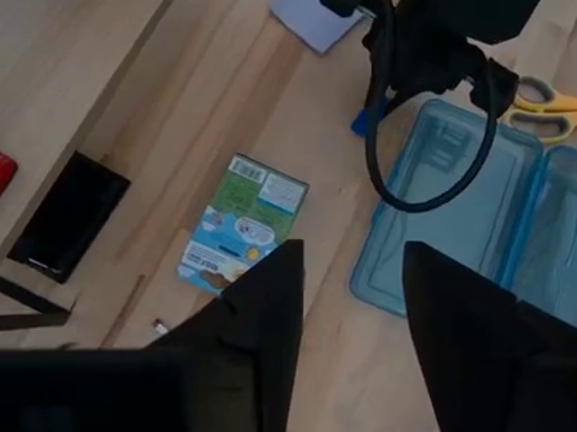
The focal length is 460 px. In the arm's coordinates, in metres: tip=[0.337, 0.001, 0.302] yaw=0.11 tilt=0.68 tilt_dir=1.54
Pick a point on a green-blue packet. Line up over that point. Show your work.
Green-blue packet: pixel (244, 223)
Spot straight below the gripper: (292, 322)
Gap right in the picture ≈ -0.043 m
Gap up in the picture ≈ 0.079 m
Picture right, in the arm's axes = (cos(yaw), sin(yaw)) = (cos(0.11), sin(0.11)) = (0.994, 0.110)
Picture up, in the arm's axes = (-sin(yaw), cos(yaw)) = (-0.110, 0.994)
Move = gap right · picture right + gap up · picture up = -0.043 · (0.994, 0.110) + 0.079 · (-0.110, 0.994) = (-0.051, 0.074) m
New position = tip + move = (0.337, 0.001) + (-0.051, 0.074) = (0.286, 0.075) m
Distance to move = √((-0.051)² + 0.074²) = 0.090 m
Lined up to begin with (within 0.02 m)? 0.090 ≥ 0.02, so no
